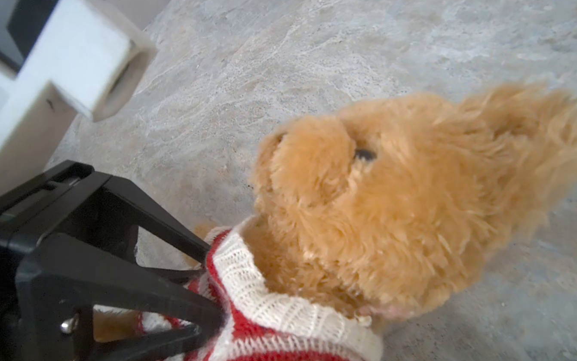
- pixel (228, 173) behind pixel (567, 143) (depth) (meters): 0.17
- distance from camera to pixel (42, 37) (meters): 0.09
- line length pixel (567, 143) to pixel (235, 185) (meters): 0.22
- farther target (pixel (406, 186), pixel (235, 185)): pixel (235, 185)
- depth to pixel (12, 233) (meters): 0.10
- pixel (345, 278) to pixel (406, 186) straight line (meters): 0.04
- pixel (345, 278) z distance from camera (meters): 0.11
